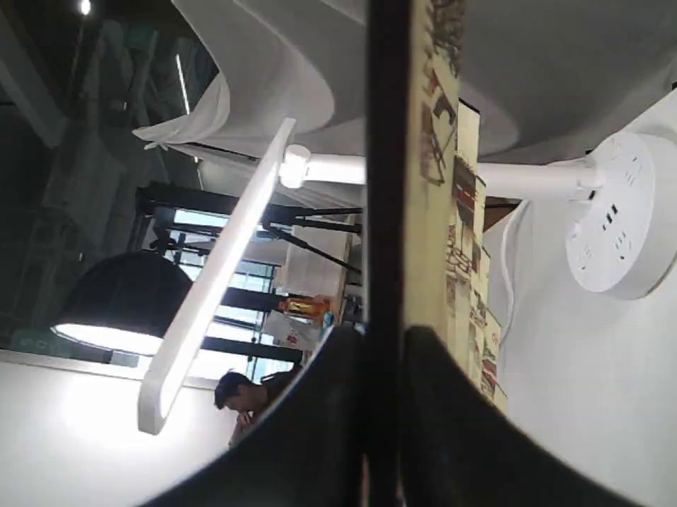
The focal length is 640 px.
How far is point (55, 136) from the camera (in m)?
4.889
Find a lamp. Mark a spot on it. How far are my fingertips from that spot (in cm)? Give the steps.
Where the fingertips would meet: pixel (378, 374), depth ≈ 12.1 cm
Lamp: pixel (127, 296), depth ≈ 356.8 cm
Forward = object depth − fingertip depth = 356.8 − 12.1 = 344.7 cm
Right of the fingertips ≈ -139.1 cm
Down from the fingertips ≈ 40.5 cm
Straight-line distance = √(forward² + right² + down²) = √(344.7² + (-139.1)² + 40.5²) = 373.9 cm
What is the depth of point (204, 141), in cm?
253.9
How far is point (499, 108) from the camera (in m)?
2.098
